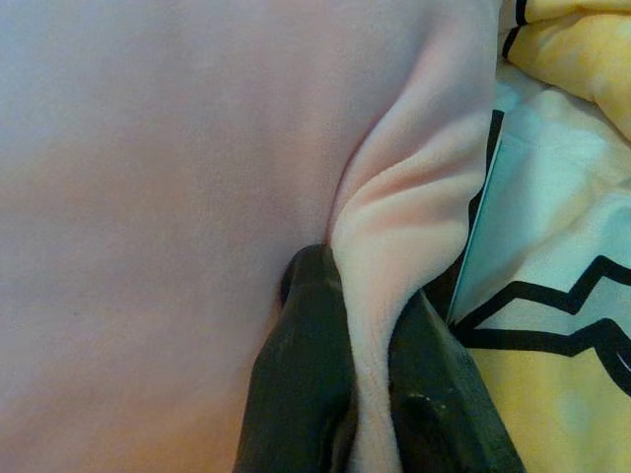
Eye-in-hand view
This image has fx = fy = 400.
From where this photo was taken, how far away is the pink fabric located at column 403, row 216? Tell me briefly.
8.4 centimeters or so.
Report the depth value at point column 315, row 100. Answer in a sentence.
I'd say 8.6 centimeters.
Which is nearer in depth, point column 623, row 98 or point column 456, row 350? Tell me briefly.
Point column 456, row 350, by the look of it.
